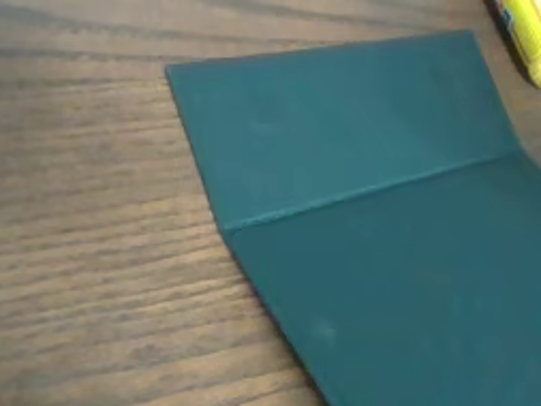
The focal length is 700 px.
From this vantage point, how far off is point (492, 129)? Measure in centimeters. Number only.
39.3

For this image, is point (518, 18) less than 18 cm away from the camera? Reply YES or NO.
NO

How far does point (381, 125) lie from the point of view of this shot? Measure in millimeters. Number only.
355

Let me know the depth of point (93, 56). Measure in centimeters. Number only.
29.5

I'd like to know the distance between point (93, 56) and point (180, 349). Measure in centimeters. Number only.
12.8

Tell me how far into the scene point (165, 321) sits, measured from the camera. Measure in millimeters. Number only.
274

